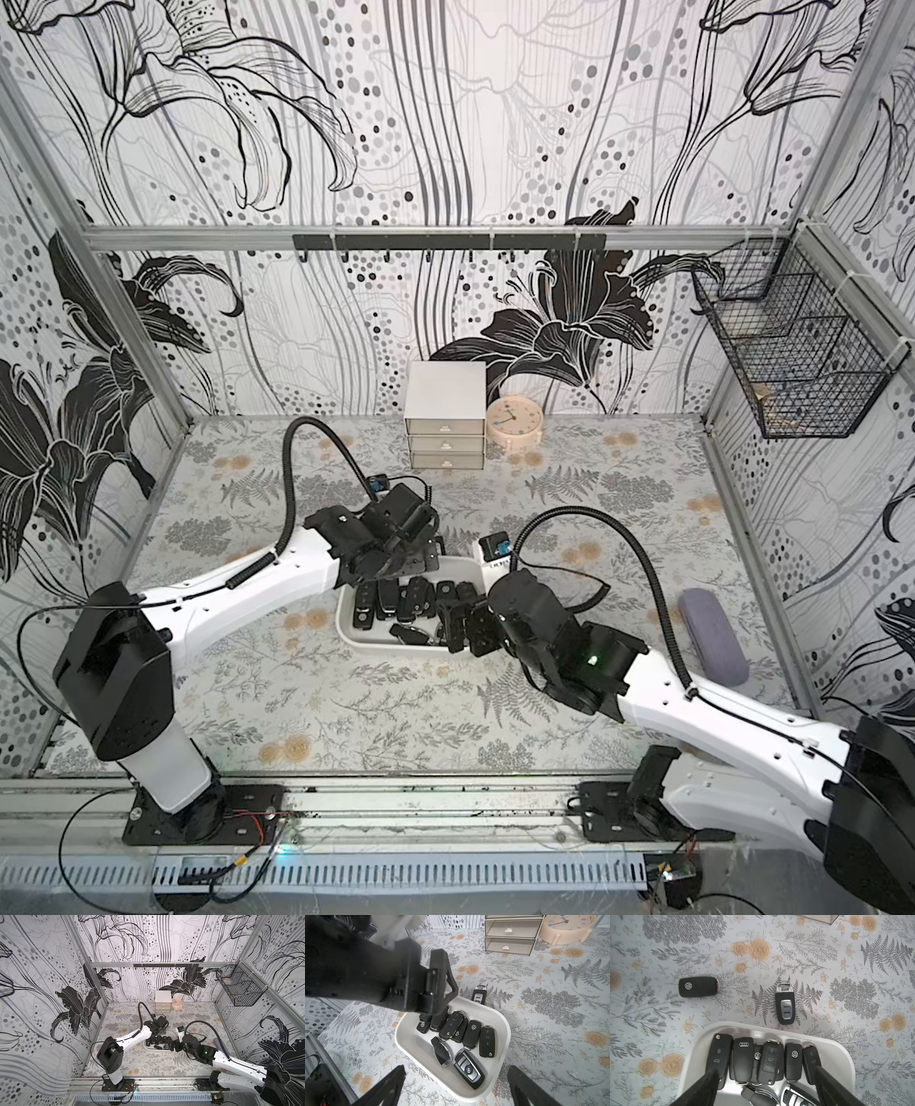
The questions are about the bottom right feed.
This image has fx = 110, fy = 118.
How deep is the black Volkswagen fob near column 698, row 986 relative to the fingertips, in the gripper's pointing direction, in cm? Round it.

About 13 cm, forward only.

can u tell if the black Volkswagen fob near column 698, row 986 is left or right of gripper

Left for the black Volkswagen fob near column 698, row 986.

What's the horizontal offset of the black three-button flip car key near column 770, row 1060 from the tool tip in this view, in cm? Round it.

Approximately 1 cm to the right.

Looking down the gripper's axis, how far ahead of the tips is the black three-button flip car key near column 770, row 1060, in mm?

It's 73 mm.

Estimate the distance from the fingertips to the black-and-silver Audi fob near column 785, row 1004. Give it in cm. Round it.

Estimated at 14 cm.

